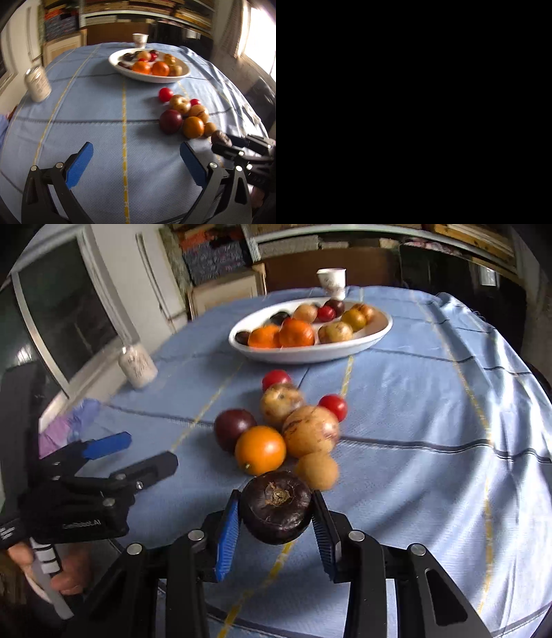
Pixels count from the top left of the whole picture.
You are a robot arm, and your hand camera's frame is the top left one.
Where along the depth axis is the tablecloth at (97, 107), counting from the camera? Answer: 7.9 inches
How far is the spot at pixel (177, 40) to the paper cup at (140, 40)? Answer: 39.2 inches
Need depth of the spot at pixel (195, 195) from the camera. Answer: 3.7 inches
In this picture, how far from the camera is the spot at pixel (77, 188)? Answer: 3.9 inches
